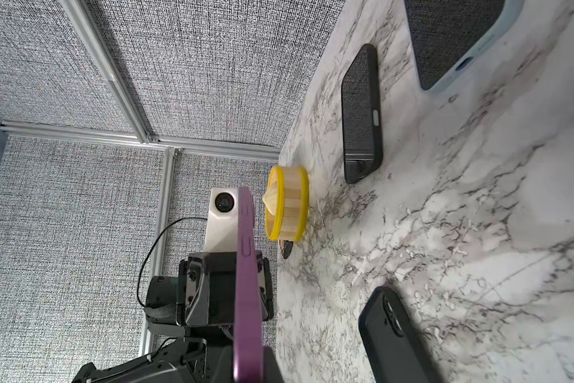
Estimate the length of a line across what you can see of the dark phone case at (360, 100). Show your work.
Actual size ≈ 15.2 cm
Edges: (359, 50), (363, 177)
Size in pixels = √((363 - 359)² + (177 - 50)²) = 127 px
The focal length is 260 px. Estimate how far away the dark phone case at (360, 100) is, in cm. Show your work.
Depth = focal length × actual size / size in pixels = 260 × 15.2 / 127 = 31.1 cm
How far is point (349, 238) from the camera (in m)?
0.35
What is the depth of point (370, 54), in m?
0.31
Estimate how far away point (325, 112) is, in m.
0.47
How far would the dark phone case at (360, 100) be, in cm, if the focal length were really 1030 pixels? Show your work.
Depth = focal length × actual size / size in pixels = 1030 × 15.2 / 127 = 123.3 cm
